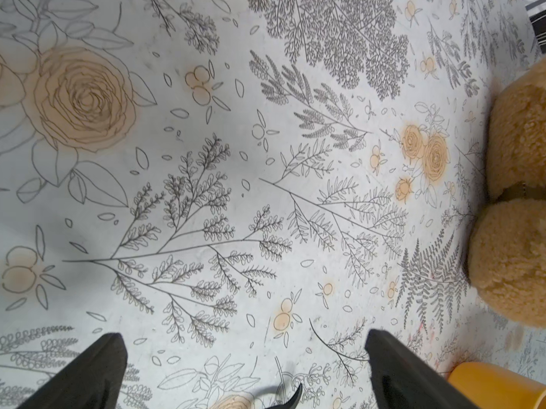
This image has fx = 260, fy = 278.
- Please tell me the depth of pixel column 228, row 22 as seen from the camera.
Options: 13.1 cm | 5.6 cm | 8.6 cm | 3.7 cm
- 13.1 cm
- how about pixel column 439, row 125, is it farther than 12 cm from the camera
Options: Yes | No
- Yes
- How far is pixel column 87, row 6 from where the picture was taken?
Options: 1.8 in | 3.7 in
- 3.7 in
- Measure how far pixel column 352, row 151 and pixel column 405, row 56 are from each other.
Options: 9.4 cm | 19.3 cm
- 9.4 cm
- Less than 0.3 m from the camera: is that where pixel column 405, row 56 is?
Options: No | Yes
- Yes
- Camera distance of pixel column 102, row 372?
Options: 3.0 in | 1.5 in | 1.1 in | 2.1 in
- 3.0 in
